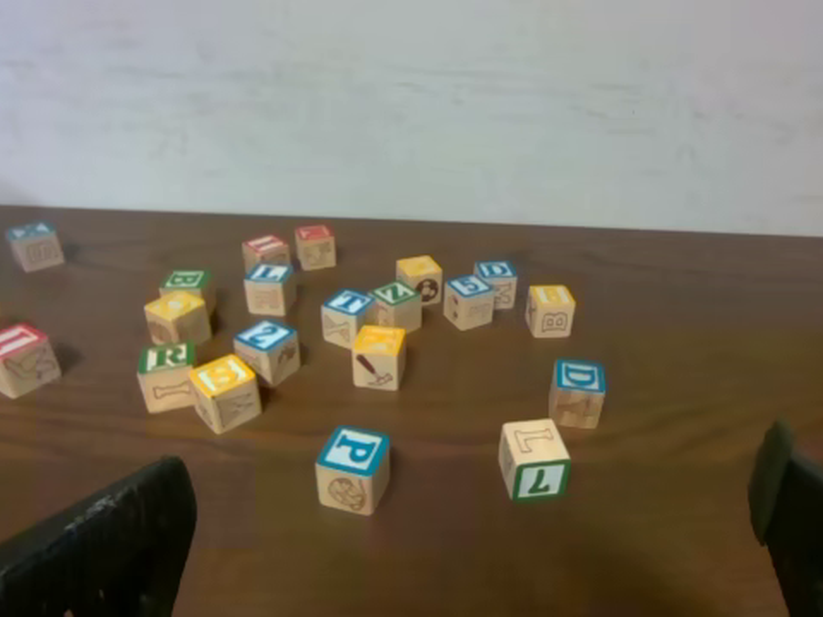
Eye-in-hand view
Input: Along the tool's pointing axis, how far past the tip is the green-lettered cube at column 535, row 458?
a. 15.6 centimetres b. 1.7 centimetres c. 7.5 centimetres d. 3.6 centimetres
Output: a
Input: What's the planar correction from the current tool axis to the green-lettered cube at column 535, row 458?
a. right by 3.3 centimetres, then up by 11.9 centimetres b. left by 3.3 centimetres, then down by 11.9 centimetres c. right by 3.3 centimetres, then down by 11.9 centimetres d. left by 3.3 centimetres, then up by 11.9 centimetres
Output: c
